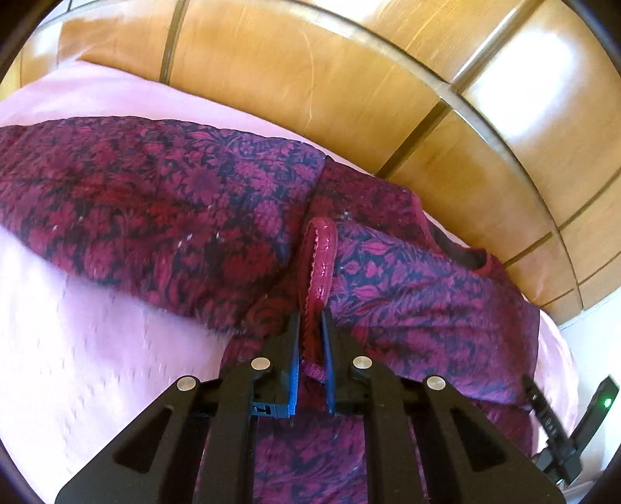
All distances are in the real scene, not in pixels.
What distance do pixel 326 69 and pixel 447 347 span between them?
1.119 ft

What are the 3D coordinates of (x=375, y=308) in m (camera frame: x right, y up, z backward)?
(0.037, -0.029, -0.132)

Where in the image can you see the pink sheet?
[78, 330]

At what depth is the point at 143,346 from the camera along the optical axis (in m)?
0.096

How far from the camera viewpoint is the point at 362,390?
2.61 inches

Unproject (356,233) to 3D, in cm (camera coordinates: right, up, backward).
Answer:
(2.5, 1.3, -13.1)

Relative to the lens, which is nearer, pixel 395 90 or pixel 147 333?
pixel 147 333

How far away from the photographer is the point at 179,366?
10.0 centimetres

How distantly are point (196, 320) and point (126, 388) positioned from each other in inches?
2.29

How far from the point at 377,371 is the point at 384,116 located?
0.326 m

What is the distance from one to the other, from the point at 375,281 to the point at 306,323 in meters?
0.048

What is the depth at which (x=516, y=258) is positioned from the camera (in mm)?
381

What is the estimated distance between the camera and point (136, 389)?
83 mm

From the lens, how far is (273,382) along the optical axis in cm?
6.9

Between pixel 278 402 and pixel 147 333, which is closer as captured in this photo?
pixel 278 402

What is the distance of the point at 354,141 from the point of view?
0.323m

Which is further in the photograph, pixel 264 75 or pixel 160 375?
pixel 264 75

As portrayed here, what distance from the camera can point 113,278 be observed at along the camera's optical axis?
0.309 feet
